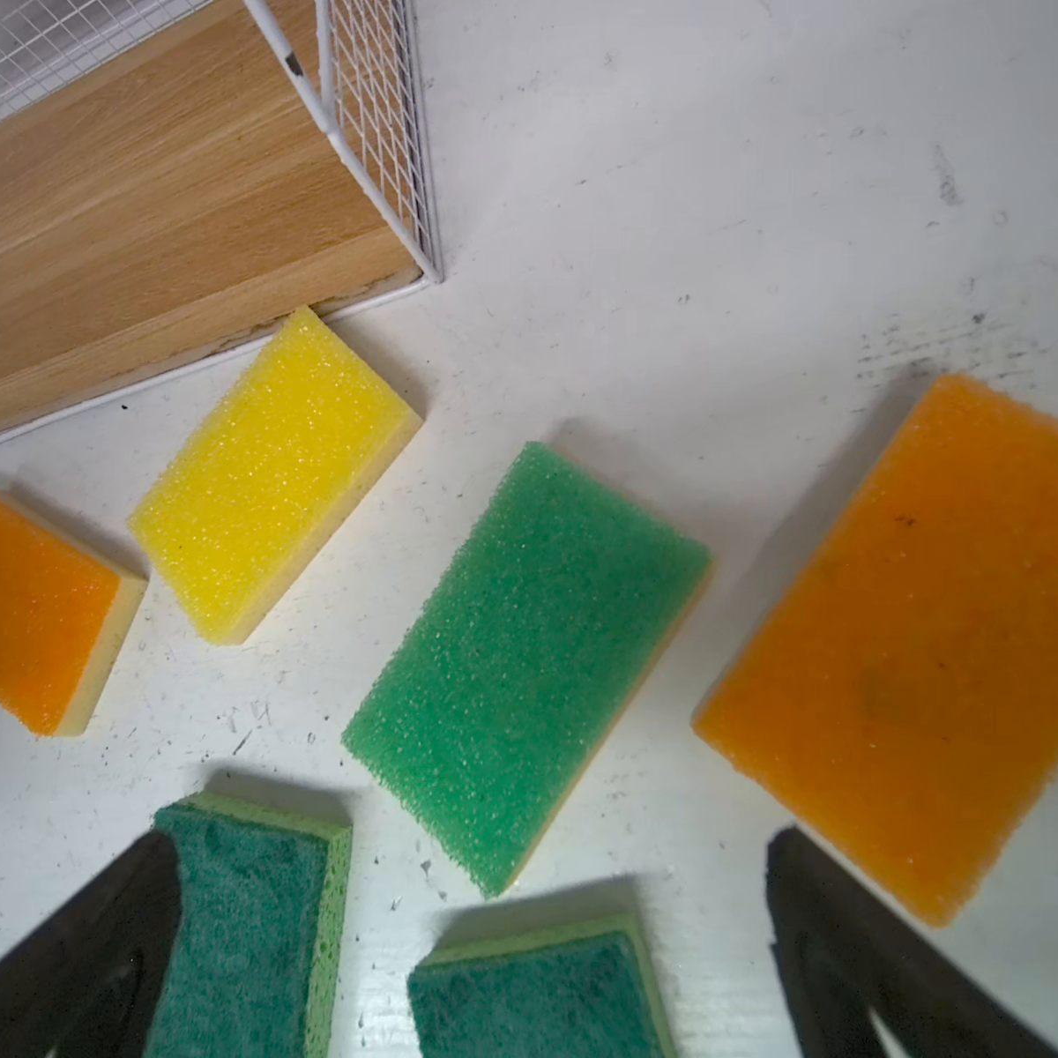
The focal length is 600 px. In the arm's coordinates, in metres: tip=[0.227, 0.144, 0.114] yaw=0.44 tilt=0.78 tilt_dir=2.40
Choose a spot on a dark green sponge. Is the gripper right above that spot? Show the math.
Dark green sponge: pixel (555, 994)
Where the gripper would land: (570, 775)
Offset right in the picture ≈ -0.006 m
Offset up in the picture ≈ -0.053 m
Picture right, in the arm's axes = (cos(yaw), sin(yaw)) = (cos(0.44), sin(0.44)) = (0.905, 0.426)
Picture up, in the arm's axes = (-sin(yaw), cos(yaw)) = (-0.426, 0.905)
Move = offset right × picture right + offset up × picture up = -0.006 × (0.905, 0.426) + (-0.053) × (-0.426, 0.905) = (0.017, -0.051) m
New position = tip + move = (0.227, 0.144) + (0.017, -0.051) = (0.244, 0.093) m
Distance to move = √(0.017² + (-0.051)²) = 0.054 m
Lined up (within 0.02 m)? 0.054 ≥ 0.02, so no
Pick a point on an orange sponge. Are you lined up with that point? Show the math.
Orange sponge: pixel (996, 582)
Where the gripper would land: (570, 775)
Offset right in the picture ≈ 0.108 m
Offset up in the picture ≈ 0.047 m
Picture right, in the arm's axes = (cos(yaw), sin(yaw)) = (cos(0.44), sin(0.44)) = (0.905, 0.426)
Picture up, in the arm's axes = (-sin(yaw), cos(yaw)) = (-0.426, 0.905)
Move = offset right × picture right + offset up × picture up = 0.108 × (0.905, 0.426) + 0.047 × (-0.426, 0.905) = (0.078, 0.089) m
New position = tip + move = (0.227, 0.144) + (0.078, 0.089) = (0.305, 0.233) m
Distance to move = √(0.078² + 0.089²) = 0.118 m
Lined up (within 0.02 m)? 0.118 ≥ 0.02, so no
